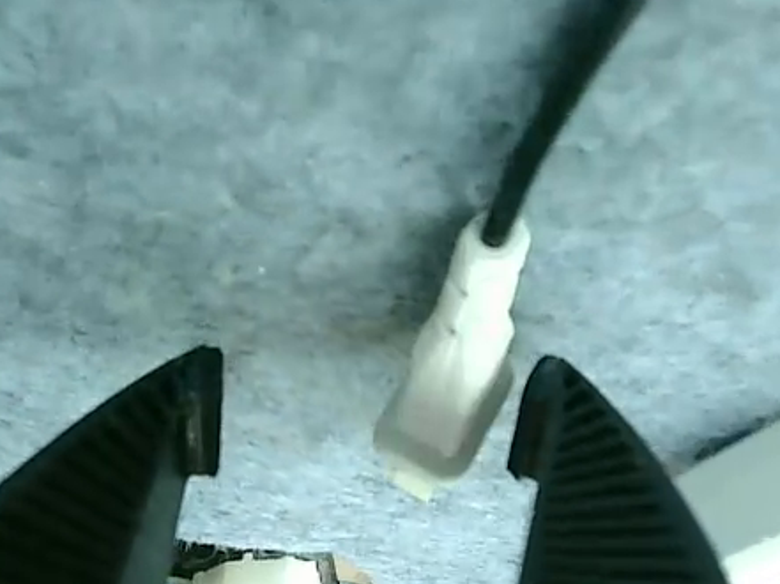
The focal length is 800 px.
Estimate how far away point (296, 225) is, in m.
0.110
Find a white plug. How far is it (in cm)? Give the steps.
Position in the image: (430, 430)
Edge pixels: (417, 336), (511, 377)
Size in pixels = sqrt((511 - 417)**2 + (377 - 336)**2) = 103 px
Actual size ~ 1.6 cm
Depth = focal length * actual size / size in pixels = 800 * 1.6 / 103 = 12.4 cm
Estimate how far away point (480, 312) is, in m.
0.106
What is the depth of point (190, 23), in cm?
8.4
